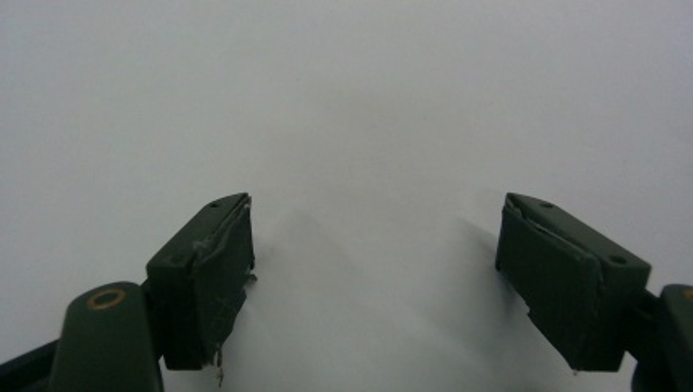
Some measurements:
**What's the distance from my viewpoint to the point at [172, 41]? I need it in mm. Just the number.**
159

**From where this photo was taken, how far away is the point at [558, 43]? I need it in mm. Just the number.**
158

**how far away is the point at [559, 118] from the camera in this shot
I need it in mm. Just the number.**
139

